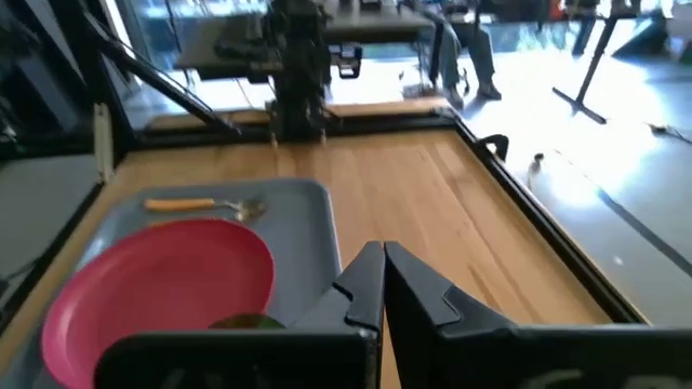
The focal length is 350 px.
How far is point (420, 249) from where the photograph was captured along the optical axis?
20.52 inches

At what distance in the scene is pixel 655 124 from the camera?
276.0 centimetres

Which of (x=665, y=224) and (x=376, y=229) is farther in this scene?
(x=665, y=224)

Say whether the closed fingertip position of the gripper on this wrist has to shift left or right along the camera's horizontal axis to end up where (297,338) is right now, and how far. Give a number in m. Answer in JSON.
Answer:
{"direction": "left", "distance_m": 0.016}

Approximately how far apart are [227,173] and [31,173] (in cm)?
37.7

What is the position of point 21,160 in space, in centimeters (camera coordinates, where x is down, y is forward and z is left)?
(-7.0, 70.2, 67.2)

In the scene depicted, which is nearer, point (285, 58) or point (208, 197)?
point (285, 58)

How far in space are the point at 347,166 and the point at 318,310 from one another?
0.638 metres

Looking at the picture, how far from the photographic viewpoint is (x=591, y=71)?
2.965m

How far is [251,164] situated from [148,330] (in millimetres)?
366

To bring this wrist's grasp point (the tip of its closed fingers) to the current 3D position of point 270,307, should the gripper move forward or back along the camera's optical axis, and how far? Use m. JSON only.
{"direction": "forward", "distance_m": 0.329}

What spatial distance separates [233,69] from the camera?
40.34 inches

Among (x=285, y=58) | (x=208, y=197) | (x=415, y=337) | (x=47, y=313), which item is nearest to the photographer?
(x=415, y=337)

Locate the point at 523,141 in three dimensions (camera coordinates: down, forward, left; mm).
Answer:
(-403, 2601, -1277)

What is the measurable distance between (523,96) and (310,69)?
3296mm

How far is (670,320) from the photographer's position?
54.94 inches

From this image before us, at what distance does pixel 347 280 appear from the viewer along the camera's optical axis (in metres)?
0.077

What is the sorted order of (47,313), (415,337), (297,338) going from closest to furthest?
1. (297,338)
2. (415,337)
3. (47,313)

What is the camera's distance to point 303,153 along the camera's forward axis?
2.402ft

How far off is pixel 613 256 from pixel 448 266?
1643 millimetres

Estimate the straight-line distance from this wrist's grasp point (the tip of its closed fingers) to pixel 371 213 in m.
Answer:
0.477

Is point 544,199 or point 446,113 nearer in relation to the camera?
point 446,113

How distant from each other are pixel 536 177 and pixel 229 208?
2.128m

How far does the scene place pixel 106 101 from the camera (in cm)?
66.6

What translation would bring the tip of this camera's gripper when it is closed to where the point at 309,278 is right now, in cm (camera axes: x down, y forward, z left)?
(9.4, 36.5, 6.9)

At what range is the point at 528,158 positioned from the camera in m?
2.403

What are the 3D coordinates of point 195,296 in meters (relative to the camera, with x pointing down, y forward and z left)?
(0.130, 0.447, 0.202)
